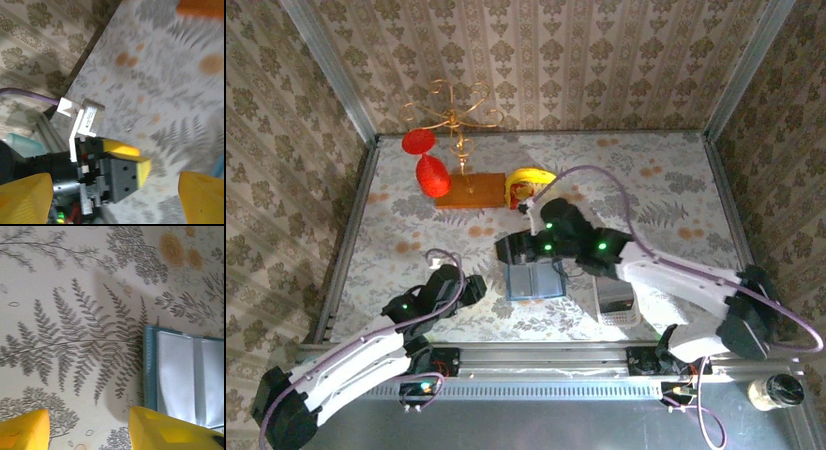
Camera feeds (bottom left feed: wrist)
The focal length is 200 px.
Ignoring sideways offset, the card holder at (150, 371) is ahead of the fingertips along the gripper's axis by 2.9 in.
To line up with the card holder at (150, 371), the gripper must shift right.
